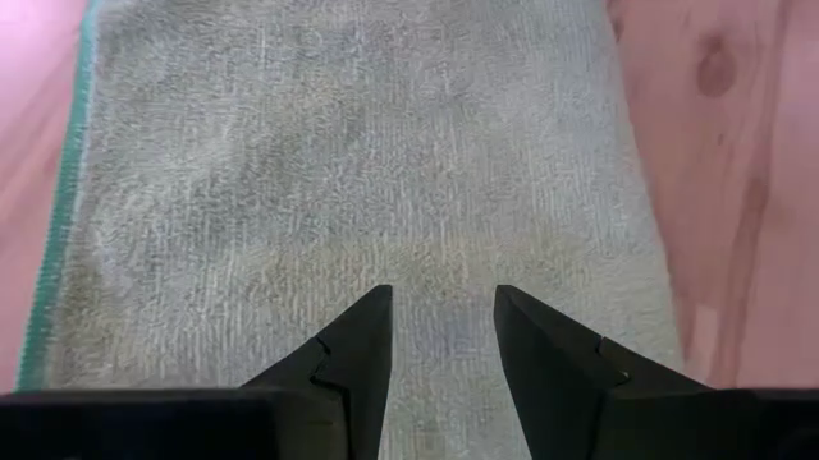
### Along the approach axis, how far is the teal-stitched hem ahead of the jaws? (Unit: cm)
0.7 cm

### Relative to the hand, does the teal-stitched hem fall on the left or right?
Left

